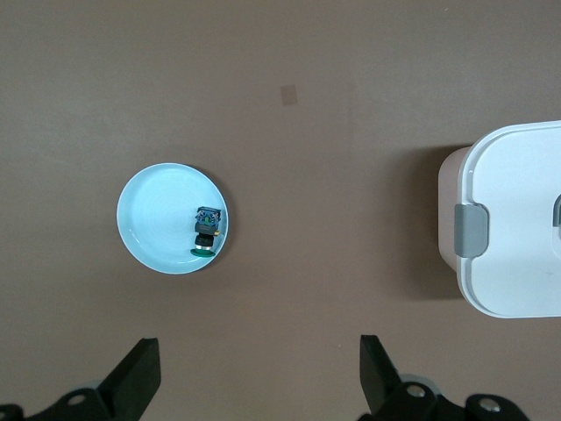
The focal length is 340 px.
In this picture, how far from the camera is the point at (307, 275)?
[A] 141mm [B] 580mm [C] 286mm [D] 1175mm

[B] 580mm

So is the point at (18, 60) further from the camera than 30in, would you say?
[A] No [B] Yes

[A] No

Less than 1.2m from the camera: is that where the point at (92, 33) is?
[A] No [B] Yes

[B] Yes

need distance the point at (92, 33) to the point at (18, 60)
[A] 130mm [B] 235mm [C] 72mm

[A] 130mm

